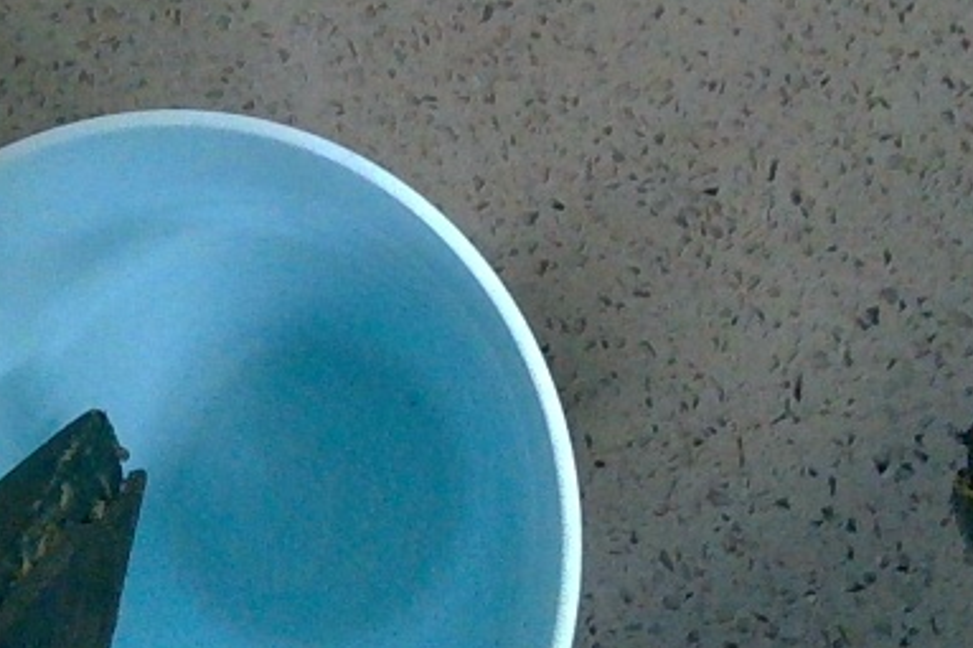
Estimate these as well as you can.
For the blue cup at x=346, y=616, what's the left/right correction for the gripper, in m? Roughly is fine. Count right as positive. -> -0.02
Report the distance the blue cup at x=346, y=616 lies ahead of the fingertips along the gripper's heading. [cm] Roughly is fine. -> 3
